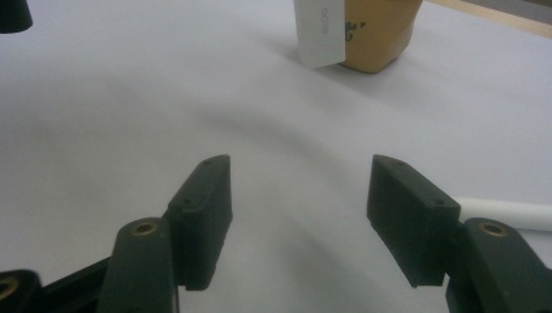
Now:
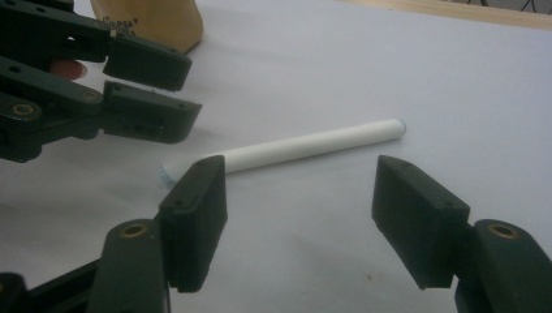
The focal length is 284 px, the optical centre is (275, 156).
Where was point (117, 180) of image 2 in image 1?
[334, 193]
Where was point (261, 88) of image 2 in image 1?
[480, 126]
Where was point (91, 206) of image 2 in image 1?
[311, 215]
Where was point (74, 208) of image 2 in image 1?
[293, 211]
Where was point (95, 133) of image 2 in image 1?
moved
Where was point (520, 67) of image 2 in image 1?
out of view
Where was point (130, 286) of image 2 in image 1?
on the gripper
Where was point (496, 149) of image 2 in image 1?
out of view
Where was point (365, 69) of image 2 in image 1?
out of view
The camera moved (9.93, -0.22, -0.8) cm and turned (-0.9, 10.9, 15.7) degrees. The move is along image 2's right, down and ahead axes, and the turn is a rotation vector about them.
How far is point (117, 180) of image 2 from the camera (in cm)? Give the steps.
Same point in image 1: (334, 193)
Lens distortion: small
Without the rotation = (334, 193) rotated by (0.9, -10.9, -15.7) degrees = (287, 178)
Shift in x = 287 - 117 = 170 px
Pixels from centre = 287 - 275 = 12 px
Depth = (focal length * move right - pixels from centre * move ahead) / shift = (284 * 9.93 - 12 * (-0.8)) / 170 = (2820.12 - (-9.6)) / 170 = 2829.72 / 170 = 16.6 cm
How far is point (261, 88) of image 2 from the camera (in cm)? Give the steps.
Same point in image 1: (480, 126)
Lens distortion: small
Without the rotation = (480, 126) rotated by (0.9, -10.9, -15.7) degrees = (394, 83)
Shift in x = 394 - 261 = 133 px
Pixels from centre = 394 - 275 = 119 px
Depth = (focal length * move right - pixels from centre * move ahead) / shift = (284 * 9.93 - 119 * (-0.8)) / 133 = (2820.12 - (-95.2)) / 133 = 2915.32 / 133 = 21.9 cm
